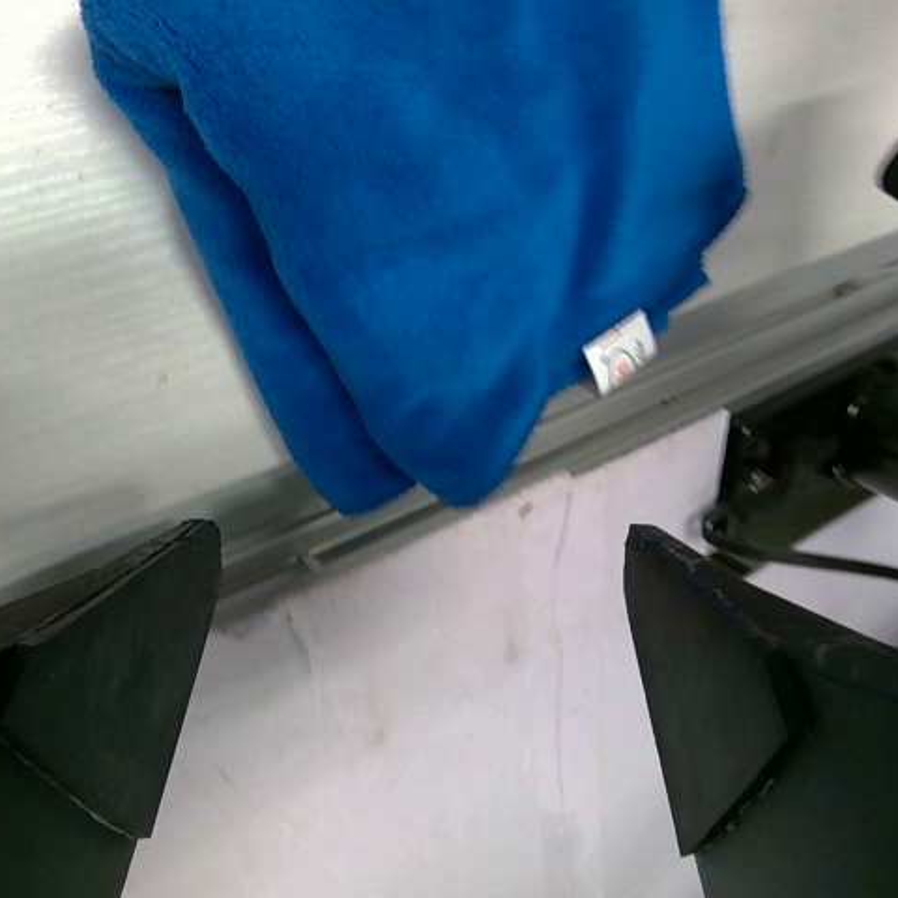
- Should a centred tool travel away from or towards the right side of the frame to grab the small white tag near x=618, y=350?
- towards
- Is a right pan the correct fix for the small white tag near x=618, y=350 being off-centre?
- yes
